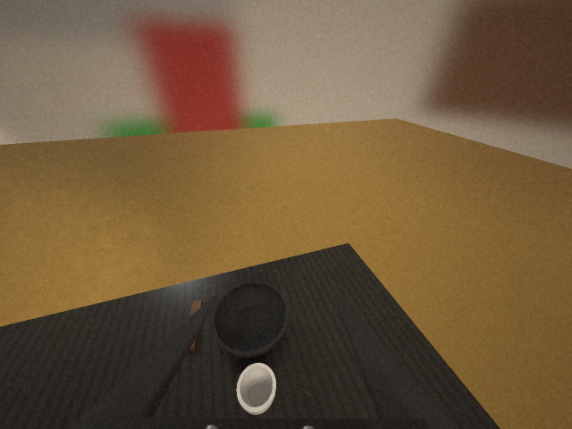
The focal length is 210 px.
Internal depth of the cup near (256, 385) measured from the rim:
3.9 centimeters
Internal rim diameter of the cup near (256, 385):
4.1 centimeters
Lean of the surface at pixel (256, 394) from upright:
90°
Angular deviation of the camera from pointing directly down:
54°
